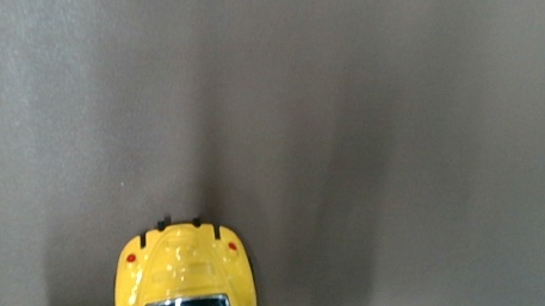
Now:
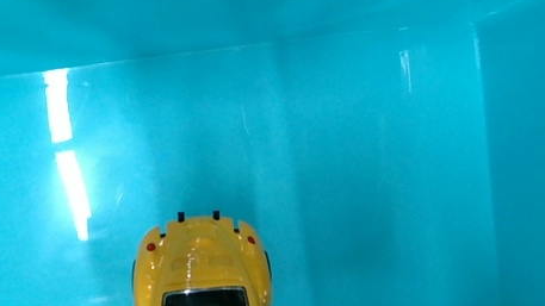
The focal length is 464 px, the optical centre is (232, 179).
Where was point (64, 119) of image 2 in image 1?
out of view
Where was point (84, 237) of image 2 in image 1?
out of view
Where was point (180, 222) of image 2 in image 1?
moved
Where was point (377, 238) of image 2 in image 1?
out of view
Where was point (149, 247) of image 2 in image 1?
moved
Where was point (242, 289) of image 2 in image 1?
moved
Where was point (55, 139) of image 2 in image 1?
out of view
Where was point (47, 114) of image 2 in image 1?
out of view
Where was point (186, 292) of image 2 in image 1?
moved
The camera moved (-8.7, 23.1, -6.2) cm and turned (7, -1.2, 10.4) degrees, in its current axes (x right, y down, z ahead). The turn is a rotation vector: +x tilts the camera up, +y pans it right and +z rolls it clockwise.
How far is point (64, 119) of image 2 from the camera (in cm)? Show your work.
Same point in image 1: out of view, so can't triangulate
Depth ~ 21.0 cm
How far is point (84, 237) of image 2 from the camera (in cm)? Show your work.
Same point in image 1: out of view, so can't triangulate
Depth ~ 21.8 cm
